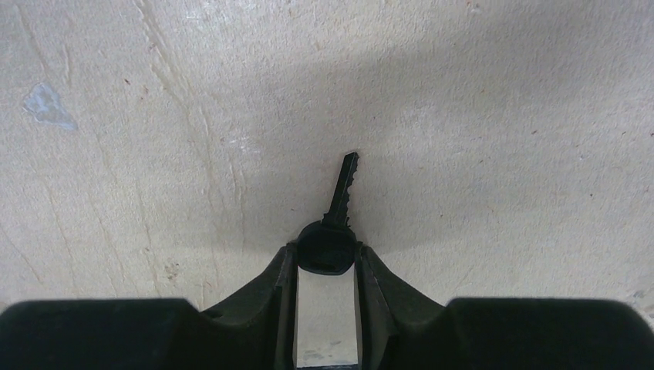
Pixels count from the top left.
Check: pixel (599, 281) nearer than 10 cm to camera?
[1] No [2] Yes
[1] No
Need depth of pixel (551, 109) from the camera.
[1] 11 cm [2] 16 cm
[1] 11 cm
How much farther into the scene does pixel (56, 186) lie than pixel (58, 60)?
[1] 11 cm [2] 1 cm [3] 6 cm [4] 3 cm
[4] 3 cm
Is the separation between pixel (179, 38) and the camera under 8 cm?
[1] No [2] Yes
[1] No
From where this photo was taken, how far away is pixel (32, 56)?
[1] 22 cm [2] 11 cm
[2] 11 cm
Are the camera and pixel (103, 268) separated by more than 7 cm?
[1] Yes [2] No
[1] Yes
